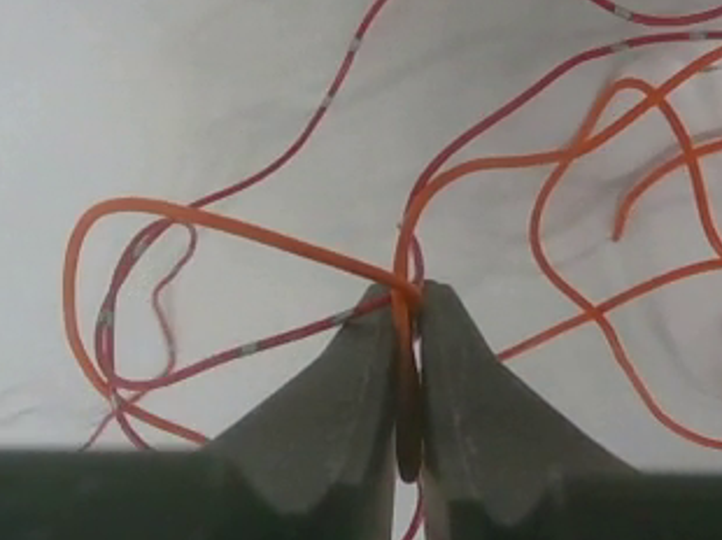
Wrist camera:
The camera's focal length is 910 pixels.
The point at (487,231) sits 20 cm from the camera.
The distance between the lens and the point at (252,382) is 26 cm.
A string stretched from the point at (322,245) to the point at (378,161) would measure 3 cm.
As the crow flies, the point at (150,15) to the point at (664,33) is 11 cm.
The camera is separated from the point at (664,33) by 16 cm.
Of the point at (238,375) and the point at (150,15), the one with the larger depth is the point at (238,375).
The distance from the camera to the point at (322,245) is 22 cm.
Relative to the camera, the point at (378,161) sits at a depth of 20 cm.
